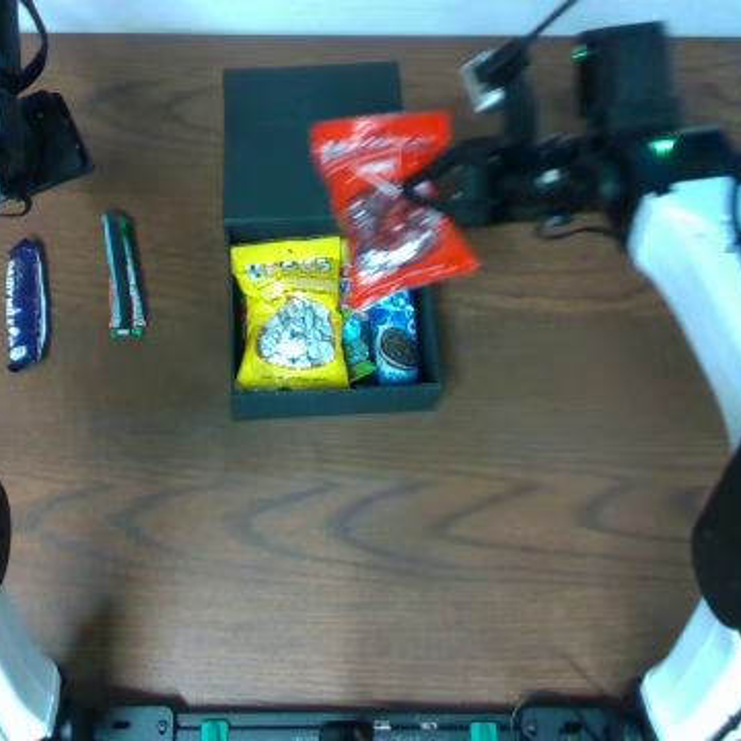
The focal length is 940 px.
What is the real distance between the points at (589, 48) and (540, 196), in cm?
10.8
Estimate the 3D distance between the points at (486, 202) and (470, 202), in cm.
1.6
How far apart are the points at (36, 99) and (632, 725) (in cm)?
65.4
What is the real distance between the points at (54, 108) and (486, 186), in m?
0.337
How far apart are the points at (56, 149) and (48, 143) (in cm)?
0.8
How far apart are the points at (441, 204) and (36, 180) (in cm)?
32.1
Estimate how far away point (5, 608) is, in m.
0.601
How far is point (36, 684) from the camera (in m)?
0.654
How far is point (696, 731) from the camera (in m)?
0.634
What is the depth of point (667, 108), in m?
0.628
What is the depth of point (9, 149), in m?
0.576
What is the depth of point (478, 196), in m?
0.700
